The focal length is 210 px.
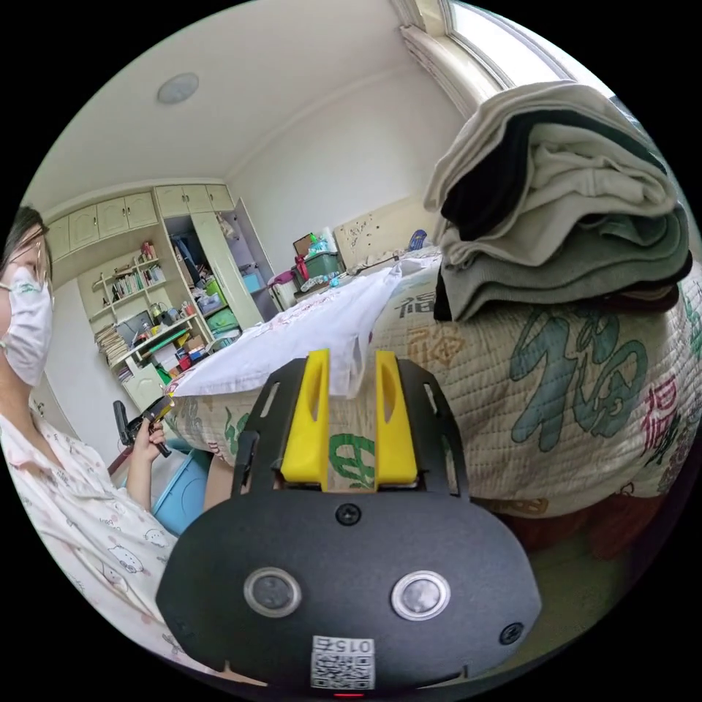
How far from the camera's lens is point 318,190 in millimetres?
2384

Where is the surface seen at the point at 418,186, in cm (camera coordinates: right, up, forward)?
(84.0, 212.2, 198.3)

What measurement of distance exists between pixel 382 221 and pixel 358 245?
46.0cm

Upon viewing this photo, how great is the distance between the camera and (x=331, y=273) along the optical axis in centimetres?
258.6

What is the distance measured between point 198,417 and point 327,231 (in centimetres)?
291.6

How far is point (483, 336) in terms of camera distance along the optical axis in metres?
0.20

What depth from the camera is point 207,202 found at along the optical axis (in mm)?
2354

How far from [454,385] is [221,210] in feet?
13.82

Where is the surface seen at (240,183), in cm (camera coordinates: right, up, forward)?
(-197.3, 307.6, 258.6)

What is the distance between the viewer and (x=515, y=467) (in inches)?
6.02

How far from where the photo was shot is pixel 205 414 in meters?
0.44

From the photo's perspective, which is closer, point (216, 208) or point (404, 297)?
point (404, 297)

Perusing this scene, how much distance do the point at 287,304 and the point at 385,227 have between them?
67.30 inches

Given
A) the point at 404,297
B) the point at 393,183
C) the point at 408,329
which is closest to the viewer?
the point at 408,329

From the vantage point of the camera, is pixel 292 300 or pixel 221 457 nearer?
pixel 221 457

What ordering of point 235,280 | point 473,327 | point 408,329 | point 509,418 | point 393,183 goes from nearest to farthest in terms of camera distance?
1. point 509,418
2. point 473,327
3. point 408,329
4. point 393,183
5. point 235,280

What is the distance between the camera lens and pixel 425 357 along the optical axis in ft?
0.74

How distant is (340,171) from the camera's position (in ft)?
7.08

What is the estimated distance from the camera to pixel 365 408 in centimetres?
23.6

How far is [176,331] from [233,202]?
2.55 metres

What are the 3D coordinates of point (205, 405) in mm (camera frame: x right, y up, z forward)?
(-365, -120, 435)

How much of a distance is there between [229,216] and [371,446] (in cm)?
427.8
